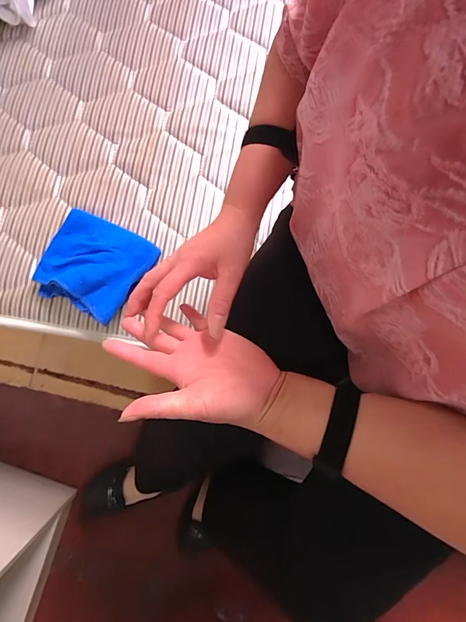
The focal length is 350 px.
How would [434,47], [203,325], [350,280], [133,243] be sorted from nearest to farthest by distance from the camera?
1. [434,47]
2. [350,280]
3. [203,325]
4. [133,243]

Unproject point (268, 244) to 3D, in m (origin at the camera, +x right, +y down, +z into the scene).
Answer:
(0.053, -0.108, 0.517)

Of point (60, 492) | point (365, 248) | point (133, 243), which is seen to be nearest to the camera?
point (365, 248)

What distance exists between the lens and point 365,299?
0.971 feet

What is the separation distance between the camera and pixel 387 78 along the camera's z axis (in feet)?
0.61

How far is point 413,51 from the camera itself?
6.63 inches

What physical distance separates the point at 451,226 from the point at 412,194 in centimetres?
2.8

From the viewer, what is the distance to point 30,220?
0.55m

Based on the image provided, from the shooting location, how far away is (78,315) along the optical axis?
56.4 centimetres

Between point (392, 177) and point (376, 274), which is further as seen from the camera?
point (376, 274)

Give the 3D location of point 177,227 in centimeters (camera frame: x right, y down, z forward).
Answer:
(-9.1, -14.7, 55.7)

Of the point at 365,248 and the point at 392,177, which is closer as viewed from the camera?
the point at 392,177

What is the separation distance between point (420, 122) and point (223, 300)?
22.6 cm

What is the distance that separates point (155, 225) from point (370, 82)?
0.41m

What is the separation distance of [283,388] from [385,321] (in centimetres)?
11.1

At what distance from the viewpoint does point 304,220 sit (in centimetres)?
35.8

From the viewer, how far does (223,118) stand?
0.55m

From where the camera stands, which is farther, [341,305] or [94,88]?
[94,88]

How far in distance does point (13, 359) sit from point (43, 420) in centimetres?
29.1

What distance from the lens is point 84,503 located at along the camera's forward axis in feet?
3.01

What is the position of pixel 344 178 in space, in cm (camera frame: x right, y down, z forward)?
(8.2, -10.0, 24.2)

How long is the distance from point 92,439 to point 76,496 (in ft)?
0.42

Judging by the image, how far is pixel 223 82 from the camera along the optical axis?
1.823 ft
